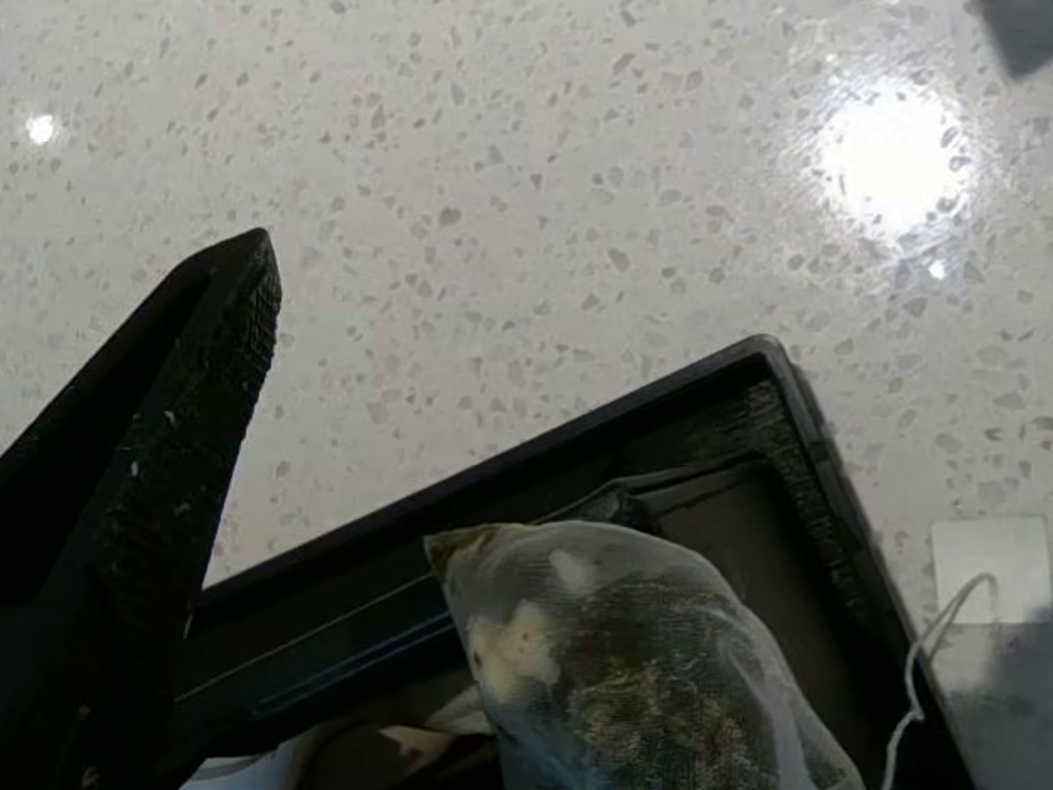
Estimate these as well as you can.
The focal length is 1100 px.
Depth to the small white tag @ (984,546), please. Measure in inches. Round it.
8 in

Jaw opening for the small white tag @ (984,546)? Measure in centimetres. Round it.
2 cm

